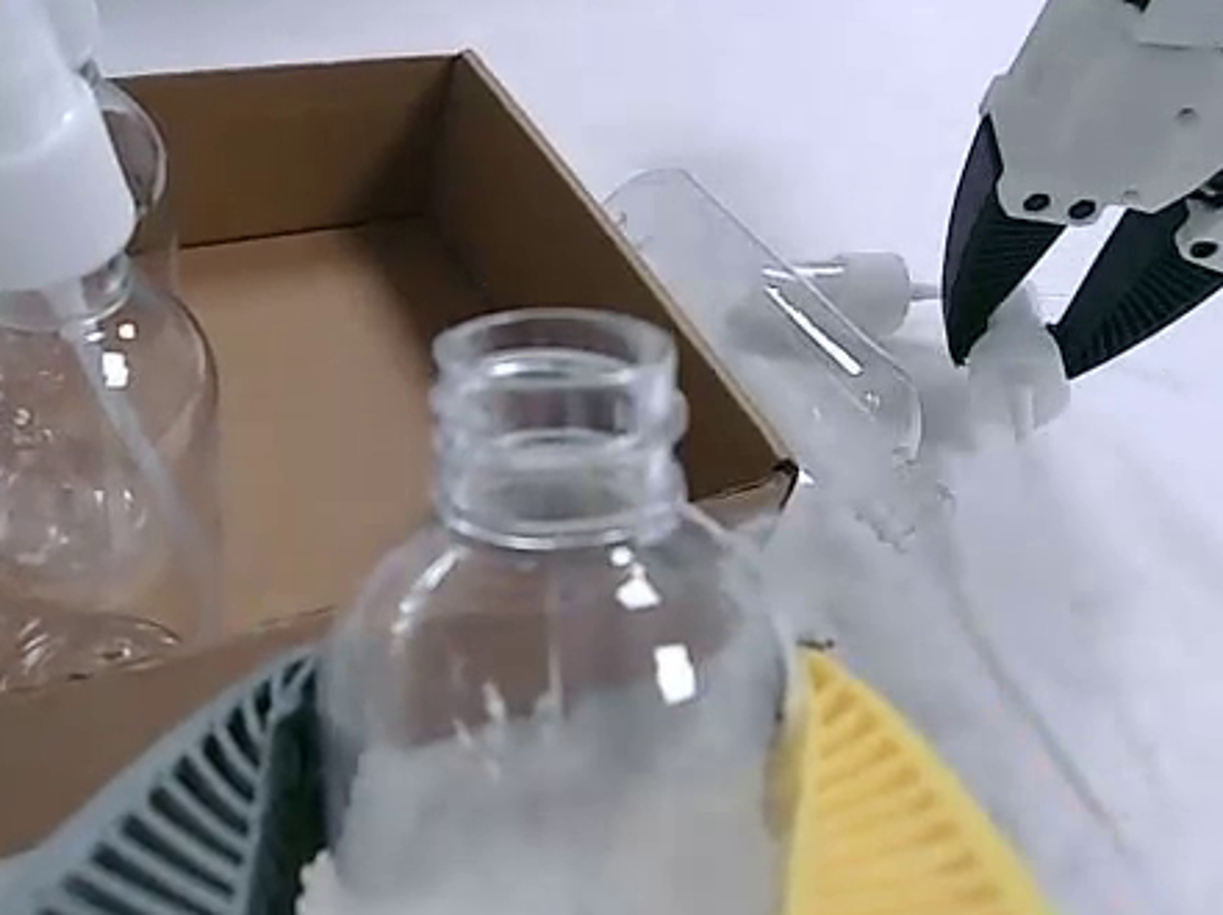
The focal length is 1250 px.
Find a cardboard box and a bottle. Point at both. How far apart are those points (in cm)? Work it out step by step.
Cardboard box: at (367, 206), depth ≈ 40.2 cm
Bottle: at (558, 672), depth ≈ 10.4 cm
Gap in the image plane ≈ 11.0 cm
Depth gap = 40.2 − 10.4 = 29.8 cm
Distance = √(gap in the image plane² + depth gap²) = √(11.0² + 29.8²) = 31.8 cm
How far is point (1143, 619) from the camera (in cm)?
32.1
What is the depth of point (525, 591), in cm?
10.5
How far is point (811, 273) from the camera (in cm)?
41.2
